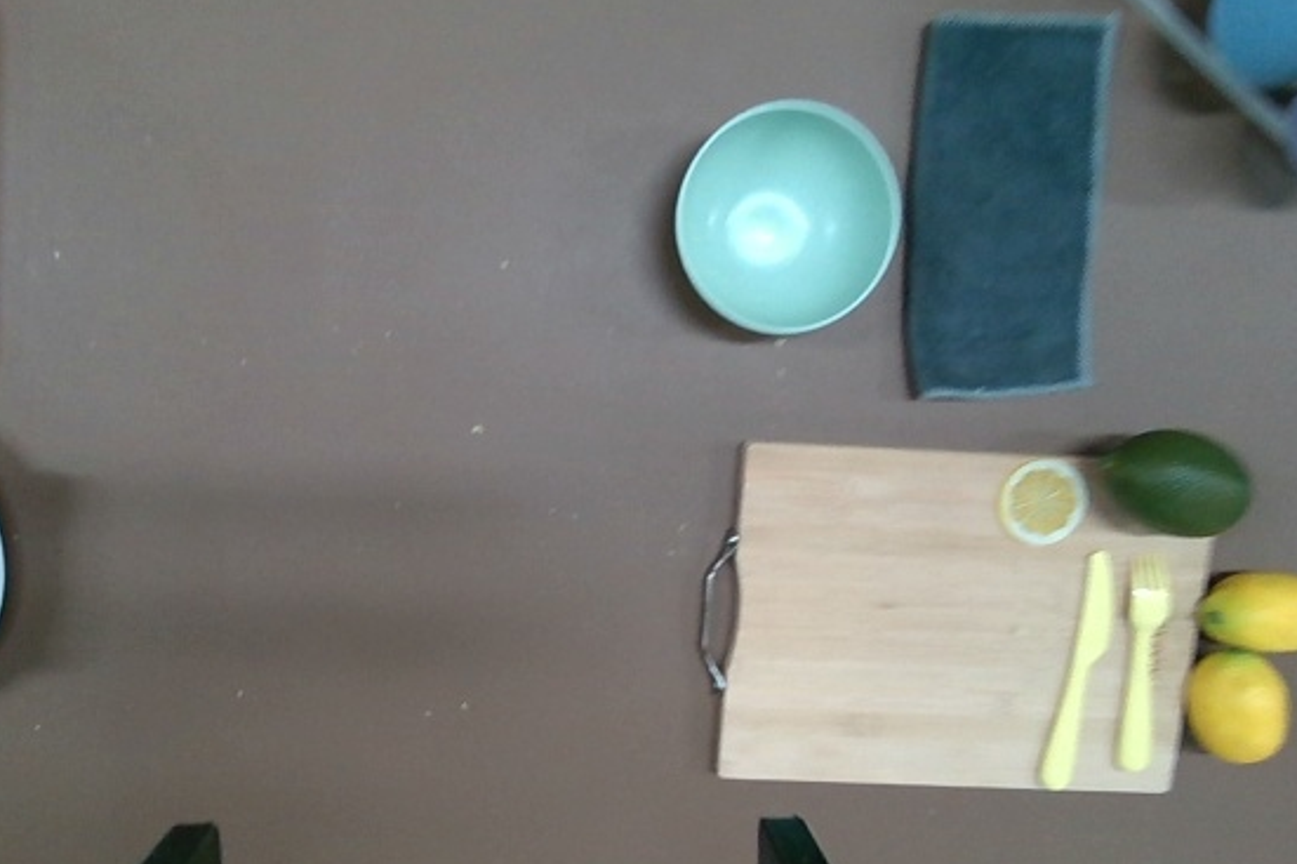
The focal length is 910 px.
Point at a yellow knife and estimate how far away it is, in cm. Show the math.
Pixel: (1095, 627)
Edges: (1055, 790), (1108, 558)
Span in the image = √((1108 - 1055)² + (790 - 558)²) = 238 px
True span ≈ 16.8 cm
Distance from the camera = focal length × true span / span in the image = 910 × 16.8 / 238 = 64.2 cm
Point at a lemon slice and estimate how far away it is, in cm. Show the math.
Pixel: (1043, 500)
Edges: (999, 502), (1086, 502)
Span in the image = 1086 - 999 = 87 px
True span ≈ 5.9 cm
Distance from the camera = focal length × true span / span in the image = 910 × 5.9 / 87 = 61.7 cm
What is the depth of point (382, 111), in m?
0.572
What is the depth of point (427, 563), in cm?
61.9
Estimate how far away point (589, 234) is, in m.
0.587
